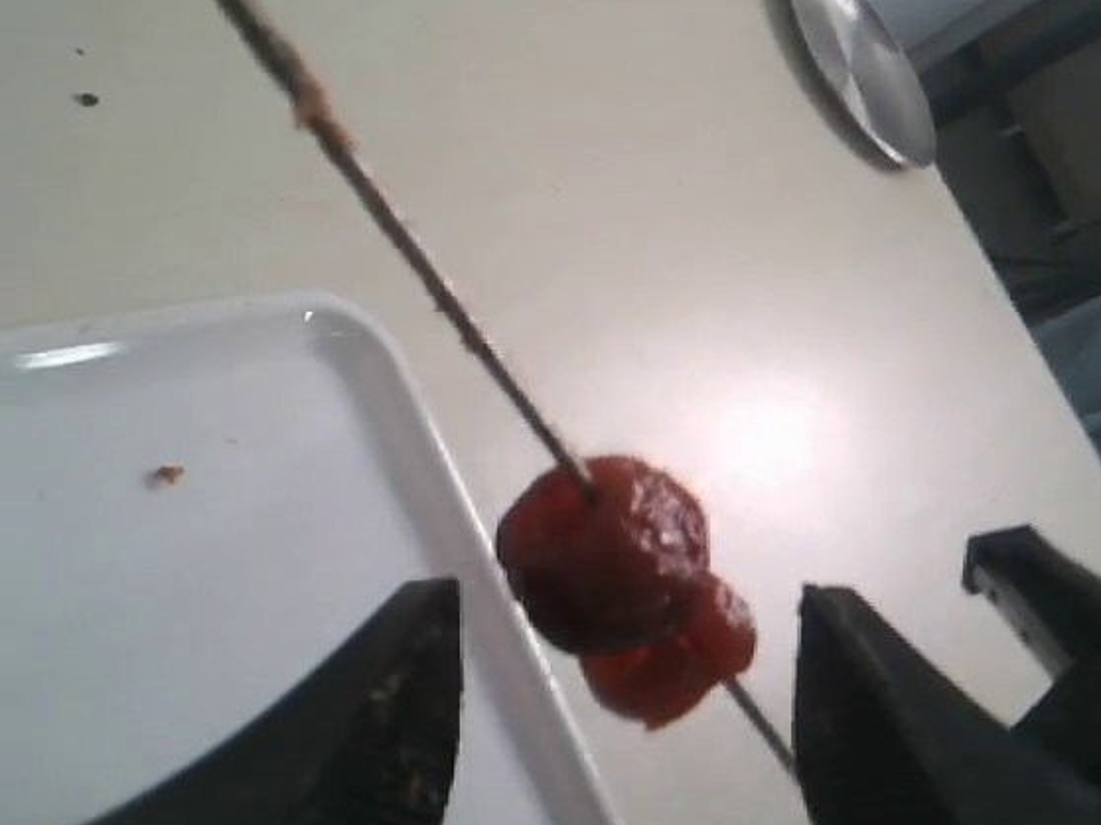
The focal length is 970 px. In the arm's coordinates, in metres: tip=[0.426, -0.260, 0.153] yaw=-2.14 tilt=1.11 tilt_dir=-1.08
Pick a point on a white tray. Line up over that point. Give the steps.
White tray: pixel (164, 610)
Going straight down, the gripper lands at: (111, 801)
Error right in the picture ≈ 0.001 m
Error up in the picture ≈ 0.045 m
Picture right, in the arm's axes = (cos(yaw), sin(yaw)) = (cos(-2.14), sin(-2.14)) = (-0.539, -0.842)
Picture up, in the arm's axes = (-sin(yaw), cos(yaw)) = (0.842, -0.539)
Move = error right × picture right + error up × picture up = 0.001 × (-0.539, -0.842) + 0.045 × (0.842, -0.539) = (0.037, -0.025) m
New position = tip + move = (0.426, -0.260) + (0.037, -0.025) = (0.463, -0.285) m
Distance to move = √(0.037² + (-0.025)²) = 0.045 m
Already lined up (within 0.02 m)? 0.045 ≥ 0.02, so no
